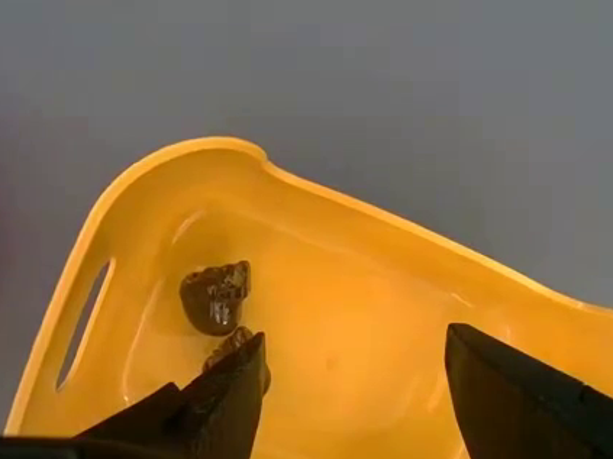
State the lateral offset of the orange-yellow tray near (413, 333) with respect to the gripper tips. A rough figure will do.
About 3 centimeters right, I think.

How far in front of the end effector tip, along its axis, is the orange-yellow tray near (413, 333)? A rough figure will do.
The orange-yellow tray near (413, 333): 5 centimeters.

